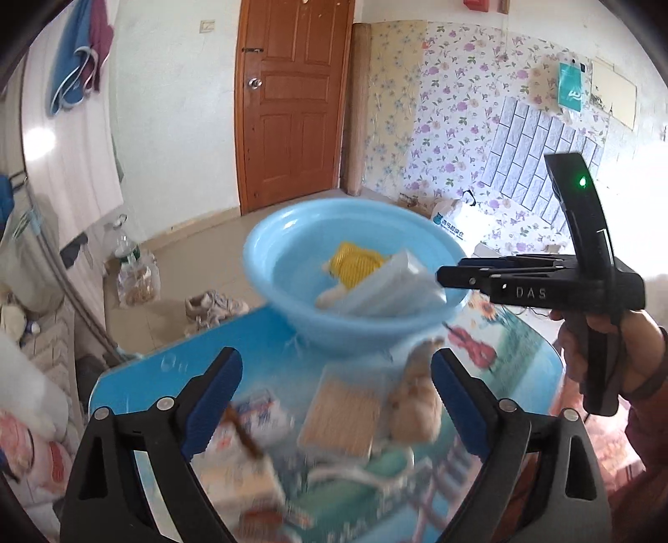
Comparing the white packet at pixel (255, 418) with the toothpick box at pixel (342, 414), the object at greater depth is the toothpick box.
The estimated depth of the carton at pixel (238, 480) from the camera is 139 mm.
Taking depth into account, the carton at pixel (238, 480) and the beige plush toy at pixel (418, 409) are 154 mm apart.
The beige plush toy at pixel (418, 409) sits 183 mm from the camera.
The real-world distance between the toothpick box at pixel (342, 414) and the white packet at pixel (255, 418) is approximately 78 mm.
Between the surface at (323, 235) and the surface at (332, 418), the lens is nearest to the surface at (332, 418).
